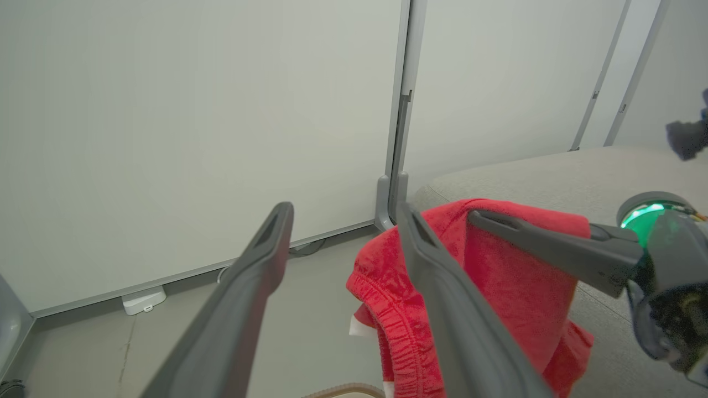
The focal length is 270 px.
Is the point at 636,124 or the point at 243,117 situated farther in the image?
the point at 636,124

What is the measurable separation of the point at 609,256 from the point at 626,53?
1.552 meters

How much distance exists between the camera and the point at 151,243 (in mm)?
624

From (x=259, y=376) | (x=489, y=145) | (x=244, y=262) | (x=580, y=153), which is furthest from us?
(x=489, y=145)

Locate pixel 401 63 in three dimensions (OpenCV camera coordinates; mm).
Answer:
(130, -348, 729)

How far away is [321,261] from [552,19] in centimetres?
113.3

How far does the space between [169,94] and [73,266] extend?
44.4 centimetres

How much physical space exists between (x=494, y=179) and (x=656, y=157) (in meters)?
0.583

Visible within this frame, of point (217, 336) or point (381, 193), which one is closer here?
point (217, 336)

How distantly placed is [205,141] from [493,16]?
87.1 cm

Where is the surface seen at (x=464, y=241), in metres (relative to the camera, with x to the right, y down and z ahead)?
(0.068, 0.031, 0.165)

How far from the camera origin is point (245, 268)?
75mm

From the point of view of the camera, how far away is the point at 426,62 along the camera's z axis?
0.757 meters

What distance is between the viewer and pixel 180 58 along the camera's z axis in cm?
50.5

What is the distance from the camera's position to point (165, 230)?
62.8 cm

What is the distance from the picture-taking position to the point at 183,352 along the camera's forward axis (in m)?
0.053

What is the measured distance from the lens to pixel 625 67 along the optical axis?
3.592 ft

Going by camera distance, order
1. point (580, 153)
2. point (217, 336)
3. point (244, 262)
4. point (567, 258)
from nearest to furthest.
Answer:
point (217, 336) < point (244, 262) < point (567, 258) < point (580, 153)

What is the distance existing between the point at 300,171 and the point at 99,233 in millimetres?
463

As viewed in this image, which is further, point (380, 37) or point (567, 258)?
point (380, 37)

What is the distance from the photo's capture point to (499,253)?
0.158 m

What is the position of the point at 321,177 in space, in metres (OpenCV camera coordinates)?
(-0.093, -0.040, 0.763)

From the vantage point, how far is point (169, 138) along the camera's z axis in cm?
55.3
